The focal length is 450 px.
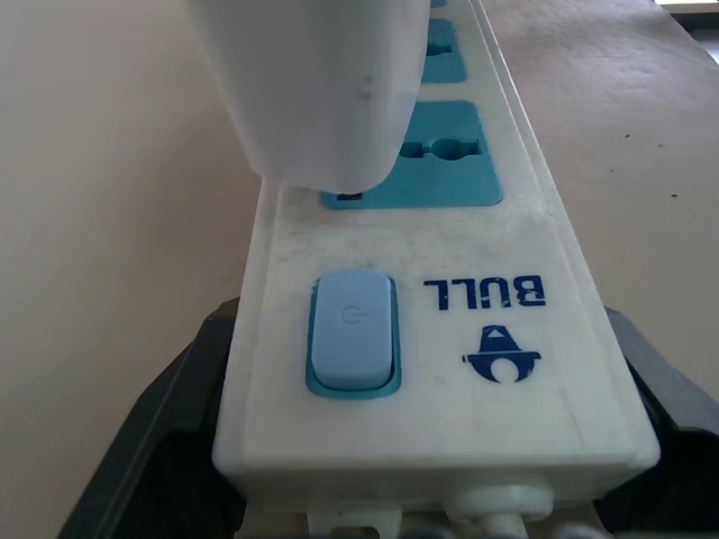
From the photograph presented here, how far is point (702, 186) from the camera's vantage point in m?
0.129

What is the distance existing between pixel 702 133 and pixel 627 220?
5.2 centimetres

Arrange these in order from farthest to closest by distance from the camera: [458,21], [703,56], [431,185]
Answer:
[703,56], [458,21], [431,185]

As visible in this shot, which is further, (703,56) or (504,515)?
(703,56)

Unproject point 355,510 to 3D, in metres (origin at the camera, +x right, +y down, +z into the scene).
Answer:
(-0.001, 0.038, 0.070)

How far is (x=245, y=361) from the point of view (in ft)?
0.208

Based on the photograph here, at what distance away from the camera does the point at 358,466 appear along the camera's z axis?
56 millimetres

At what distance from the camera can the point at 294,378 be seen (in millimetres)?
61

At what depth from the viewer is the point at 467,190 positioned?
0.080 m

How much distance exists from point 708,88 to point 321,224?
167 mm

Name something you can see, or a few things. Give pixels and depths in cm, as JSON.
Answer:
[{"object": "white charger", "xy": [315, 91], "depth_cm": 5.8}, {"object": "power strip", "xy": [451, 337], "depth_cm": 6.4}, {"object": "blue switch", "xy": [351, 335], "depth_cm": 6.2}]

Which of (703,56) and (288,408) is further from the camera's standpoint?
(703,56)

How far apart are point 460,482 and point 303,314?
0.032 metres

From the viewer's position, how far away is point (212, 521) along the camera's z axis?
0.068 m

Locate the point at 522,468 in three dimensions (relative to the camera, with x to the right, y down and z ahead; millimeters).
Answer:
(21, 25, 56)

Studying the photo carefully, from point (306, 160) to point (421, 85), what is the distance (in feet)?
0.152

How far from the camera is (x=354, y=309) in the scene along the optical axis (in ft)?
0.212

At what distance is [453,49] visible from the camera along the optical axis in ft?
0.353
